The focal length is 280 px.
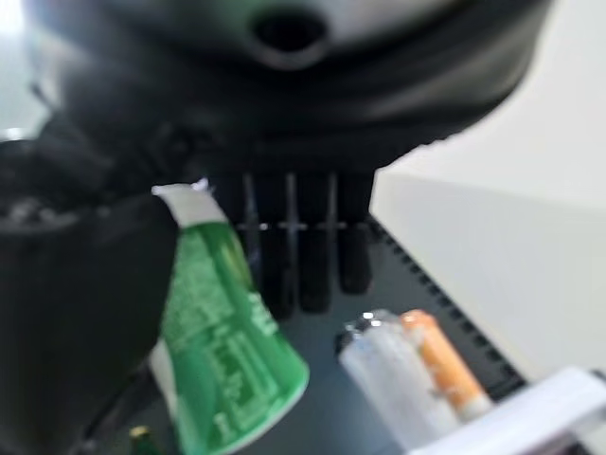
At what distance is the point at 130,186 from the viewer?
65 mm

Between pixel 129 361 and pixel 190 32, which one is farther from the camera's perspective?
pixel 129 361

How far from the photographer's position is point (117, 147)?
2.41 inches

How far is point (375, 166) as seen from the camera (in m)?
0.079

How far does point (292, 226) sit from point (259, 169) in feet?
0.130

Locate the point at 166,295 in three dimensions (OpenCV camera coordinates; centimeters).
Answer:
(-3.4, 1.5, 7.2)

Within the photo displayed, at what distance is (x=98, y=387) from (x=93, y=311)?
2.2 cm

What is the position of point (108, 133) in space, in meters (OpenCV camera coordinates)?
(-0.040, -0.021, 0.059)

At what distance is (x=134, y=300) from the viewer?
0.219 feet

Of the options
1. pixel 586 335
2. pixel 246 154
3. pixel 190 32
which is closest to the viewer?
pixel 190 32

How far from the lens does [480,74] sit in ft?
0.176

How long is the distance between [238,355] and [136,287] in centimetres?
3.4

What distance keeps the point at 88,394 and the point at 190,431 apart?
28 mm

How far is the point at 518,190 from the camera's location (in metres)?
0.509

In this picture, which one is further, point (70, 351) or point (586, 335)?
point (586, 335)

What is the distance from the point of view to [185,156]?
0.068 m

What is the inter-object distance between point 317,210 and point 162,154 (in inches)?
2.29

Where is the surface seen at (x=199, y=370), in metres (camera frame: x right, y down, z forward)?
(-0.029, 0.037, 0.080)

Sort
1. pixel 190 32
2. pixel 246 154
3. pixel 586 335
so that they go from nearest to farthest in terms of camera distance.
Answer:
pixel 190 32
pixel 246 154
pixel 586 335

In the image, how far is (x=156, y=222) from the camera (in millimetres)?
65

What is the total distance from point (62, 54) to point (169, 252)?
1.64 inches

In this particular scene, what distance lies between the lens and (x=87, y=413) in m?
0.070
